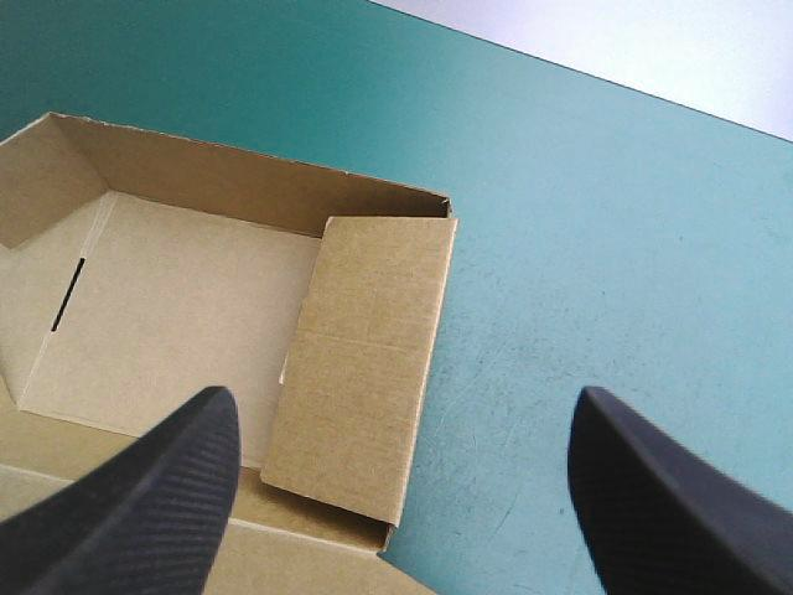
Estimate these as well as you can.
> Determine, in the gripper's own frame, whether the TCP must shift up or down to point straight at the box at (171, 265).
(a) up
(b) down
(b)
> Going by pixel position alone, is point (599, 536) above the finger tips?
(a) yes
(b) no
(b)
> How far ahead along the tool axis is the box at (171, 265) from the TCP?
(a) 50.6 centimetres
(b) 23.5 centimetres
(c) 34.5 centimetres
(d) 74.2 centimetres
(c)
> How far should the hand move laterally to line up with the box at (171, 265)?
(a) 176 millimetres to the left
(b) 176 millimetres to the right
(a)
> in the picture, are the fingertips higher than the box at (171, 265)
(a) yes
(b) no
(b)
